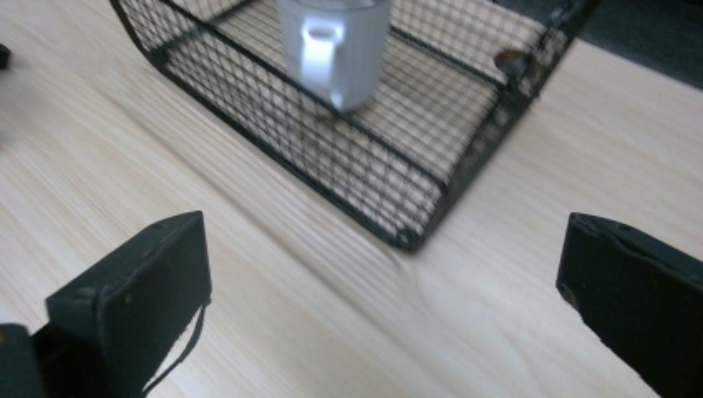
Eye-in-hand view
basket position in the image = x=465, y=156
depth of the cup = 24.0 cm
